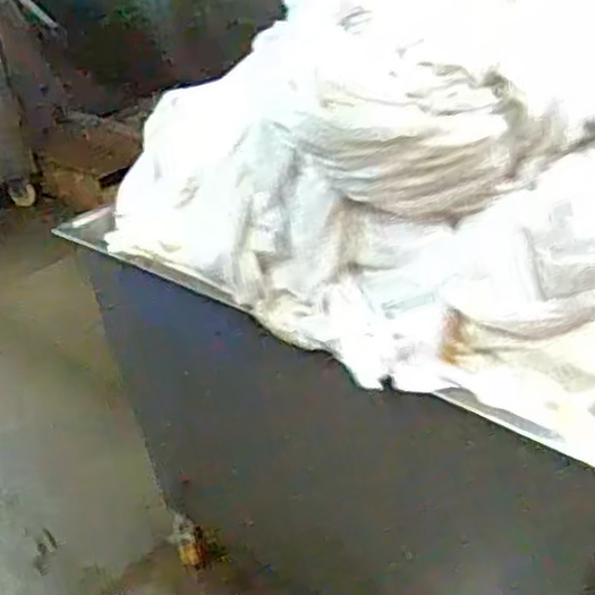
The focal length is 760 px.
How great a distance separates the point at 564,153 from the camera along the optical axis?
956 millimetres

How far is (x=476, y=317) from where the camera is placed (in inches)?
36.48

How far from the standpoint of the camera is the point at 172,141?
133.4cm

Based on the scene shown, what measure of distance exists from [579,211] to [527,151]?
11.8cm

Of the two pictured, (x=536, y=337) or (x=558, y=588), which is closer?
(x=536, y=337)

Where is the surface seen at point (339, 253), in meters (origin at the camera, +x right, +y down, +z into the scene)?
(0.054, -0.052, 1.008)

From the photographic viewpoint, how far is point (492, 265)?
0.923 meters

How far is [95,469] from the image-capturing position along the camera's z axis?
2085 mm

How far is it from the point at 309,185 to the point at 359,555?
2.264 ft

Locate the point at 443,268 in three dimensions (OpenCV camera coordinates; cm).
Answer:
(17.9, -3.1, 95.8)

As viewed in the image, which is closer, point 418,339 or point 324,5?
point 418,339

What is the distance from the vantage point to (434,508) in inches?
51.43

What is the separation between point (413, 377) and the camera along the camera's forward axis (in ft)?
3.007

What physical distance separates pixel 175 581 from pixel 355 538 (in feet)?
1.541

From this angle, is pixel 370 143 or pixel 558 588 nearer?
pixel 370 143

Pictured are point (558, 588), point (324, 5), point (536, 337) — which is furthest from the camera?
point (558, 588)

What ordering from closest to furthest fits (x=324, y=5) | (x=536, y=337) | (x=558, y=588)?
(x=536, y=337) < (x=324, y=5) < (x=558, y=588)

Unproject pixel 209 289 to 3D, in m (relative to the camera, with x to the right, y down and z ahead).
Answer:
(-0.131, -0.007, 1.137)

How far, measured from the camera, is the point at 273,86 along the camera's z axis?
1119 mm

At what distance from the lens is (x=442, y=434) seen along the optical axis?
131.8cm

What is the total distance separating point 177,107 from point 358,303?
59.7 cm

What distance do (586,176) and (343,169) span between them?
0.274 m

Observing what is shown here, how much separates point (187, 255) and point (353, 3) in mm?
404
